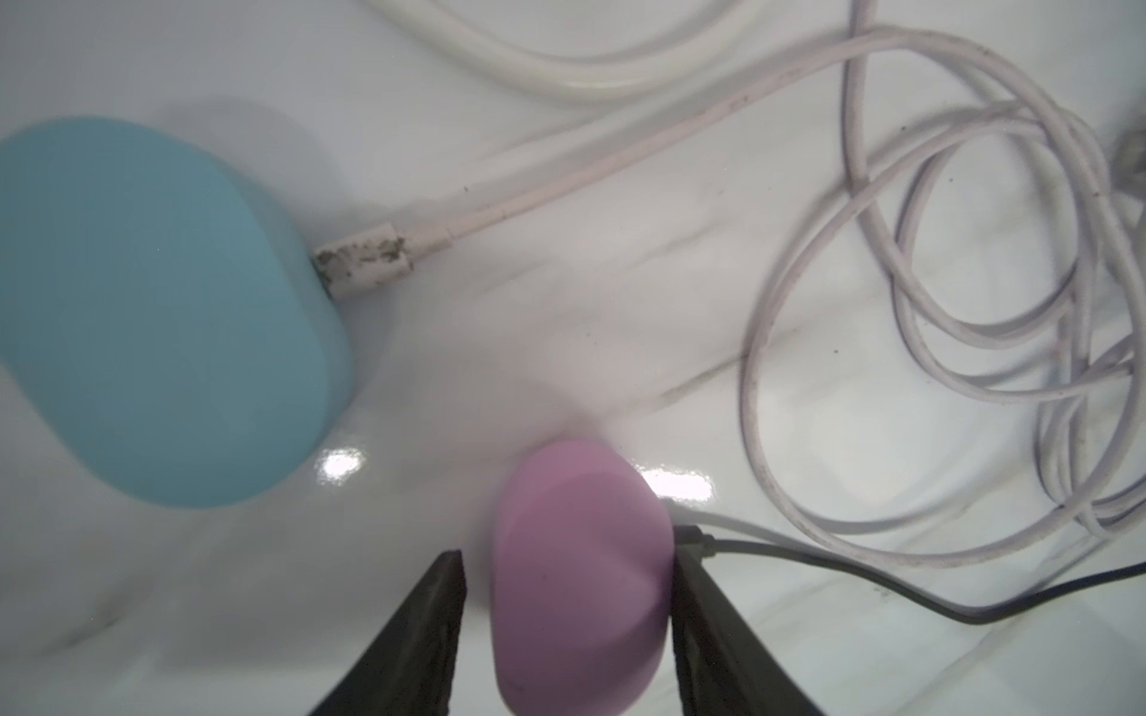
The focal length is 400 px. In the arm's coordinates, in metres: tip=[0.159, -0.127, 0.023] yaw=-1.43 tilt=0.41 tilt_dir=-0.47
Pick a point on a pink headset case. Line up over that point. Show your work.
Pink headset case: pixel (577, 588)
Going straight down, the gripper lands at: (568, 576)
Error right in the picture ≈ -0.002 m
Error up in the picture ≈ 0.007 m (measured parallel to the ground, though from here the point appears below the landing spot)
Picture right, in the arm's axes = (cos(yaw), sin(yaw)) = (cos(-1.43), sin(-1.43)) = (0.140, -0.990)
Picture up, in the arm's axes = (-sin(yaw), cos(yaw)) = (0.990, 0.140)
Move = error right · picture right + error up · picture up = -0.002 · (0.140, -0.990) + 0.007 · (0.990, 0.140) = (0.007, 0.003) m
Goal = tip + move = (0.159, -0.127) + (0.007, 0.003) = (0.166, -0.124) m
Length of the move = √(0.007² + 0.003²) = 0.008 m
Lined up to begin with (within 0.02 m)? 0.008 < 0.02, so yes
